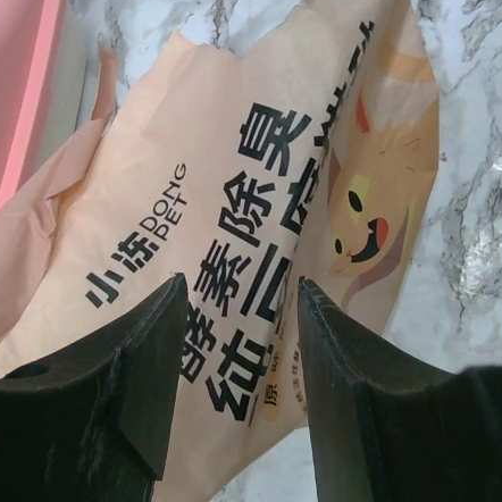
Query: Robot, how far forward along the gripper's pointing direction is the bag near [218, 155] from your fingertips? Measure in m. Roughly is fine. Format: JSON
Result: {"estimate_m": 0.05}
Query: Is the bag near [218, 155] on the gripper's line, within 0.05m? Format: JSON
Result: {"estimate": true}
